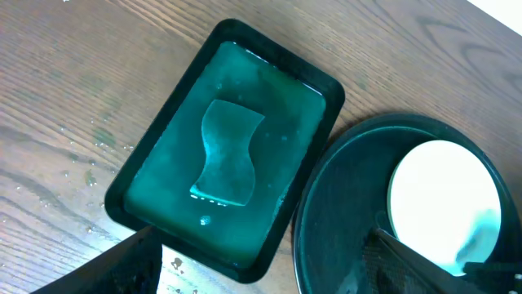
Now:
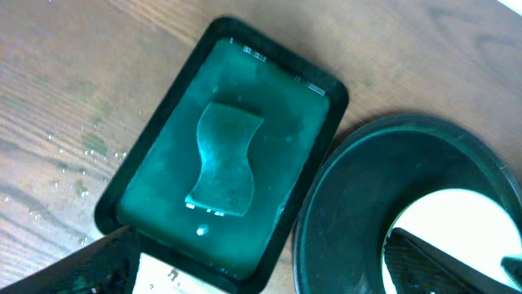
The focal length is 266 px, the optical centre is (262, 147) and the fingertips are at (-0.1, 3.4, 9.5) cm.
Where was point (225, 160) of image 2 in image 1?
[228, 154]
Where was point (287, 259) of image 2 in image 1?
[286, 249]
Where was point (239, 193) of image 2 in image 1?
[241, 185]
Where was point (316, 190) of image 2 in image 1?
[314, 184]
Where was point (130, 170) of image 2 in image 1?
[138, 162]
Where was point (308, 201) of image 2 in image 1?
[306, 194]
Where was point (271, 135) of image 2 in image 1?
[271, 132]
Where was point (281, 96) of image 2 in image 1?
[281, 96]
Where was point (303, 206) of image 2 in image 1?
[301, 199]
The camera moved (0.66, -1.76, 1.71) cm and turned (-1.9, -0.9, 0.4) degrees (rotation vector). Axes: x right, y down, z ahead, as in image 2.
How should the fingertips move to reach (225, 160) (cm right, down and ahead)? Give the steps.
Match in image 1: (228, 154)
Lens distortion: small
Without the rotation = (228, 154) rotated by (1.9, 0.9, -0.4) degrees = (232, 145)
Disparity in y = 145 - 160 = -15 px
Pixels from centre = 145 - 147 = -2 px
Depth = (focal length * move down - pixels from centre * move ahead) / disparity = (266 * (-1.76) - (-2) * 1.71) / (-15) = (-468.16 - (-3.42)) / (-15) = -464.74 / (-15) = 31.0 cm
Right of the camera = (x - centre x) * depth / focal length = (225 - 262) * 31.0 / 266 = -4.3 cm
Down from the camera = (y - centre y) * depth / focal length = (160 - 147) * 31.0 / 266 = 1.5 cm
From the fingertips = (right, down, depth) - fingertips = (-4.3, 1.5, 31.0) - (-0.1, 3.4, 9.5) = (-4.2, -1.9, 21.5) cm
Between the fingers? no
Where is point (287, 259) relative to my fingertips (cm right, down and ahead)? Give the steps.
Match in image 1: (286, 249)
Lens distortion: small
Without the rotation = (286, 249) rotated by (1.9, 0.9, -0.4) degrees = (291, 239)
Disparity in y = 239 - 259 = -20 px
Pixels from centre = 239 - 147 = 92 px
Depth = (focal length * move down - pixels from centre * move ahead) / disparity = (266 * (-1.76) - 92 * 1.71) / (-20) = (-468.16 - 157.32) / (-20) = -625.48 / (-20) = 31.3 cm
Right of the camera = (x - centre x) * depth / focal length = (287 - 262) * 31.3 / 266 = 2.9 cm
Down from the camera = (y - centre y) * depth / focal length = (259 - 147) * 31.3 / 266 = 13.2 cm
From the fingertips = (right, down, depth) - fingertips = (2.9, 13.2, 31.3) - (-0.1, 3.4, 9.5) = (3.0, 9.8, 21.8) cm
Between the fingers? no
